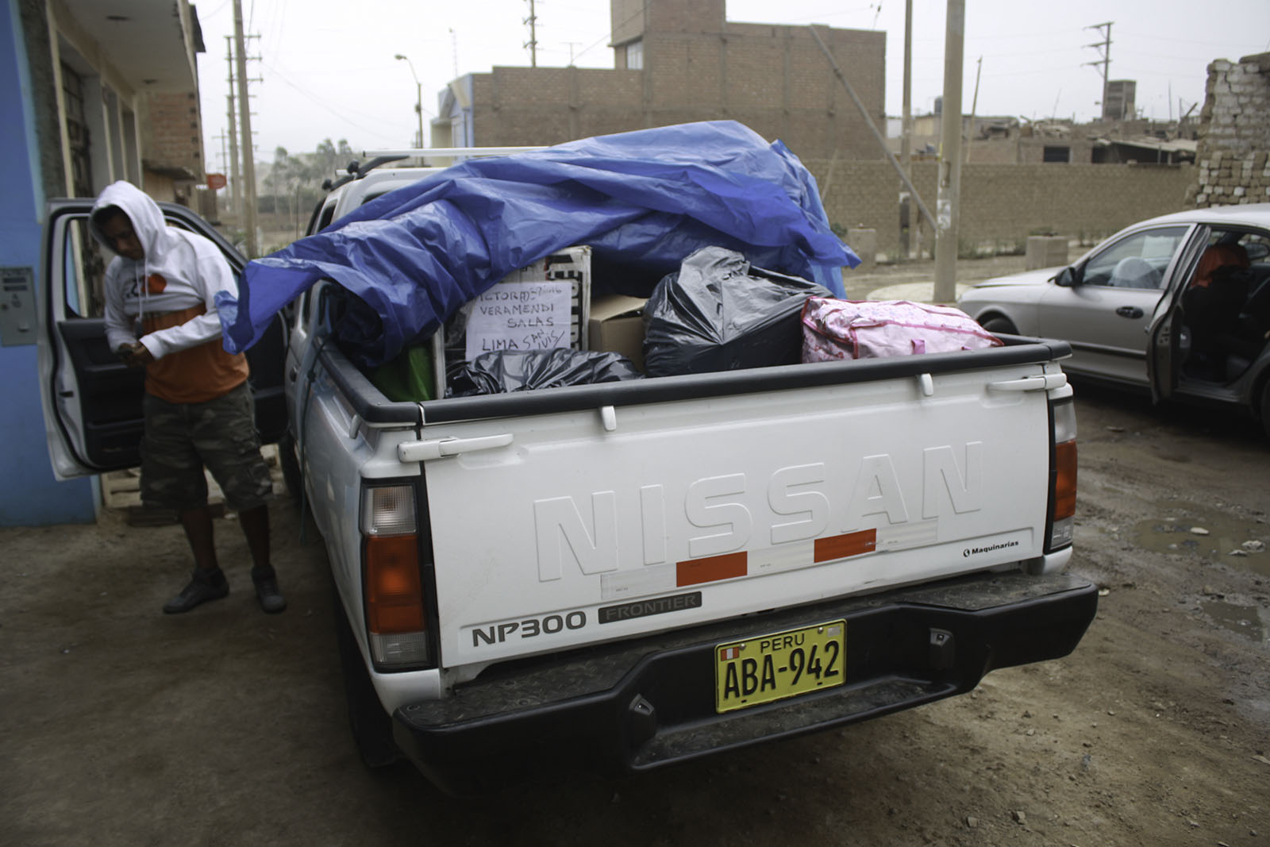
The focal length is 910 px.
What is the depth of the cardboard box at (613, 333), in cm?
318.9
